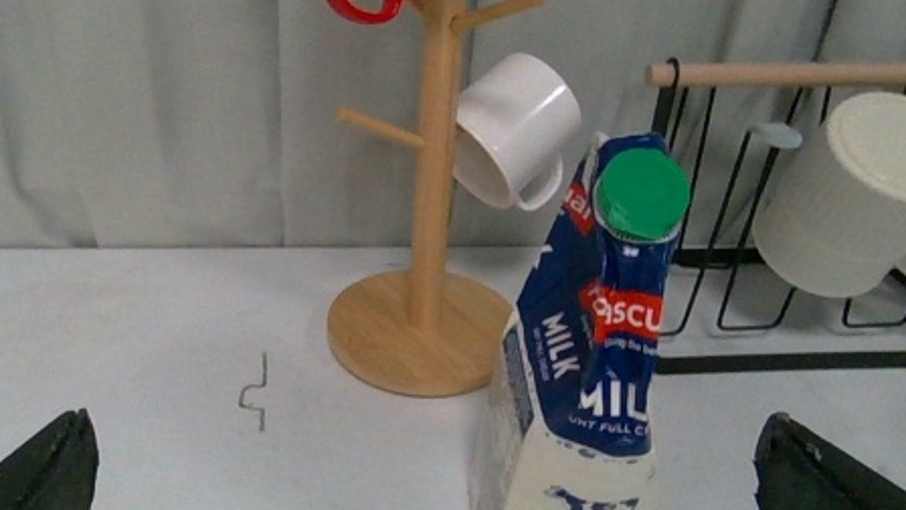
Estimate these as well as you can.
Assuming the green cap seen at (642, 197) and the wooden mug tree were identical in real size, which would cover fewer pixels, the green cap seen at (642, 197) or the wooden mug tree?

The wooden mug tree.

To focus on the green cap seen at (642, 197) instead of the wooden mug tree, should a photographer set the lens nearer or farther?

Nearer.

Measuring how far the wooden mug tree is from the green cap seen at (642, 197), with the tape's end hooked on the wooden mug tree, which way does the tape run across the photo: right or left?

Right.

Sweeping a sheet leftward across the whole view, which ends up covered last: the wooden mug tree or the green cap seen at (642, 197)?

The wooden mug tree.

If the gripper closed right now aiming at the cup, on which side of the cup, from the camera's view, would the gripper close, right or left?

Left.

